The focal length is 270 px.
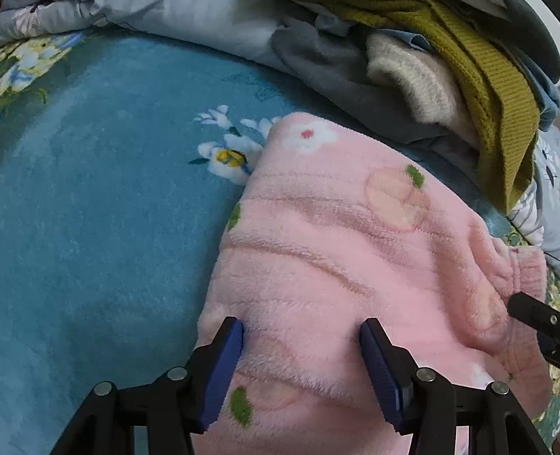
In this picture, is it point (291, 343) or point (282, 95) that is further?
point (282, 95)

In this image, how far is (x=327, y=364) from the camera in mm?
92

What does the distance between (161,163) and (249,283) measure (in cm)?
12.6

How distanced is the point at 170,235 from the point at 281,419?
0.127 meters

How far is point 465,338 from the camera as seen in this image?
0.408 ft

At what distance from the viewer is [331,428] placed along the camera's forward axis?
8.0 cm

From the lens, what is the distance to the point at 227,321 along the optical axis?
0.100m

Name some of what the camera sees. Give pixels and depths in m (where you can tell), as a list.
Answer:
- olive knit sweater [467, 35]
- pink fleece garment [337, 251]: 0.118 m
- blue floral blanket [78, 230]

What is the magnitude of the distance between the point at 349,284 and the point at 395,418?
65 millimetres

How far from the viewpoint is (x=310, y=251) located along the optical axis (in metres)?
0.115

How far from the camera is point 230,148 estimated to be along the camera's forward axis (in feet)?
0.634

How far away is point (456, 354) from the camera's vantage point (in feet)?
0.382

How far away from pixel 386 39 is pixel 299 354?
0.239m

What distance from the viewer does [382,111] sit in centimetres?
20.1

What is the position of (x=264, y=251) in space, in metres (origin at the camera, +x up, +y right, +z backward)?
(-0.011, -0.007, -0.117)

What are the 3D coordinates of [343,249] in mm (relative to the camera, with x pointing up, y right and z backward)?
(-10, 29, -120)

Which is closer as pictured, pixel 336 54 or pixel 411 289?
pixel 411 289

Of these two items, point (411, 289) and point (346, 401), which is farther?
point (411, 289)
